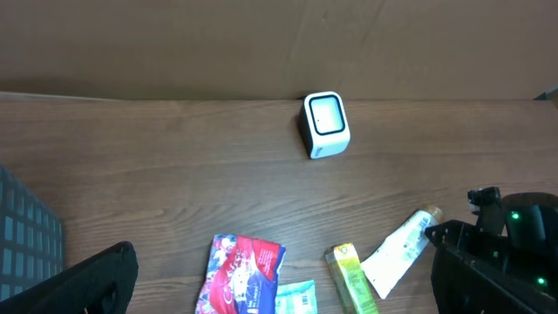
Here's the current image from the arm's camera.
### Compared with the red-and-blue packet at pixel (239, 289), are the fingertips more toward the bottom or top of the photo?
The fingertips are nearer the top of the photo than the red-and-blue packet at pixel (239, 289).

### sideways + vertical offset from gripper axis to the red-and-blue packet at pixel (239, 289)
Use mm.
The gripper should go 64 millimetres left and 299 millimetres down.

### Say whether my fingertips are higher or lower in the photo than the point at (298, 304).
The fingertips are higher in the photo.

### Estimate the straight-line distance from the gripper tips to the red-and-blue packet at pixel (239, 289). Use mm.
382 millimetres in a straight line.

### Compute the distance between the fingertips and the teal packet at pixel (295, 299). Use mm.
That's about 440 millimetres.

